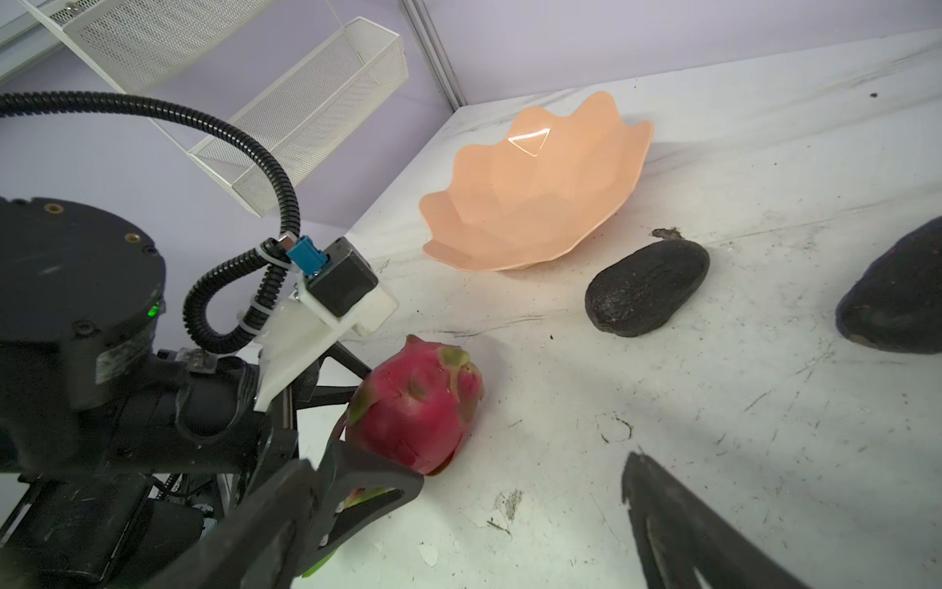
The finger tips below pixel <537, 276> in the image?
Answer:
yes
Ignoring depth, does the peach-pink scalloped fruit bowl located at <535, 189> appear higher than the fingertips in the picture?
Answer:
yes
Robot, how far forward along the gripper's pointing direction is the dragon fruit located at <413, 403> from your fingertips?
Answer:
9.8 centimeters
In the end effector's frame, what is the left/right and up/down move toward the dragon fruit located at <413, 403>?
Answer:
3.5 centimeters left / 7.0 centimeters down
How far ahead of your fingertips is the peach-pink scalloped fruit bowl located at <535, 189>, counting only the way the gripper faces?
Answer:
37.6 centimeters
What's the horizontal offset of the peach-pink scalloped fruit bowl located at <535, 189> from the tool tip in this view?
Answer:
8.8 centimeters right
